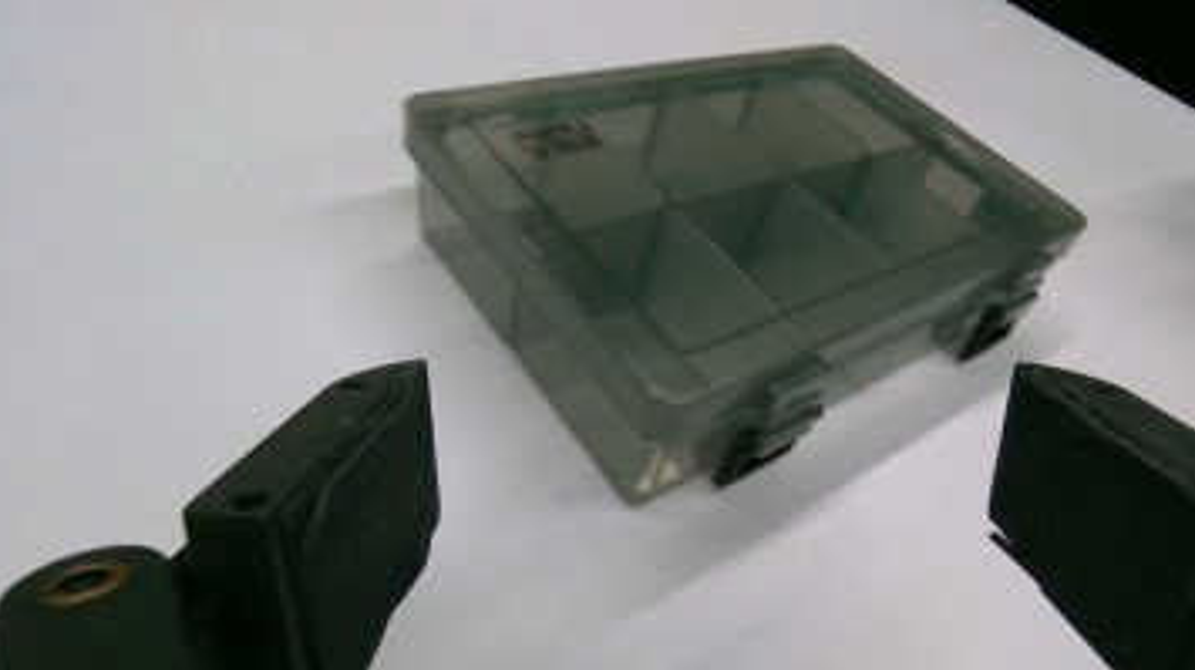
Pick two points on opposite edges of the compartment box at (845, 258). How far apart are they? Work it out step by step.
Actual size ≈ 20.6 cm
Opposite edges: (478, 303), (1080, 230)
Size in the image = √((1080 - 478)² + (303 - 230)²) = 606 px
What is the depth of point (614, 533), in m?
0.18
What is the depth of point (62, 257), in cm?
20.1
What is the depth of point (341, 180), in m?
0.25
